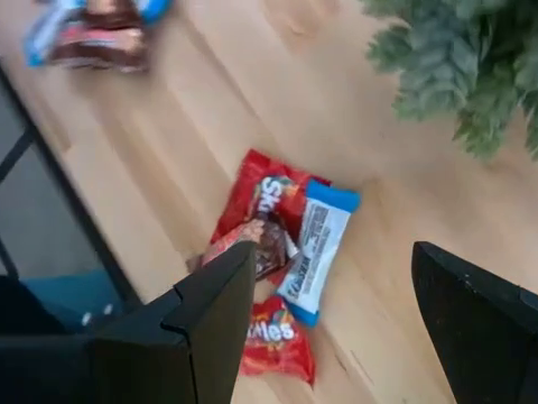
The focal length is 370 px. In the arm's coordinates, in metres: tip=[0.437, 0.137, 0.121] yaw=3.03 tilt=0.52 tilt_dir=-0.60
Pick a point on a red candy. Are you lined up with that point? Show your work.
Red candy: at (277, 351)
Spot straight below the gripper: (418, 207)
Gap right in the picture ≈ -0.089 m
Gap up in the picture ≈ -0.106 m
Picture right, in the arm's axes = (cos(yaw), sin(yaw)) = (cos(3.03), sin(3.03)) = (-0.994, 0.111)
Picture up, in the arm's axes = (-sin(yaw), cos(yaw)) = (-0.111, -0.994)
Move = gap right × picture right + gap up × picture up = -0.089 × (-0.994, 0.111) + (-0.106) × (-0.111, -0.994) = (0.100, 0.095) m
New position = tip + move = (0.437, 0.137) + (0.100, 0.095) = (0.537, 0.232) m
Distance to move = √(0.100² + 0.095²) = 0.138 m
Lined up (within 0.02 m)? 0.138 ≥ 0.02, so no
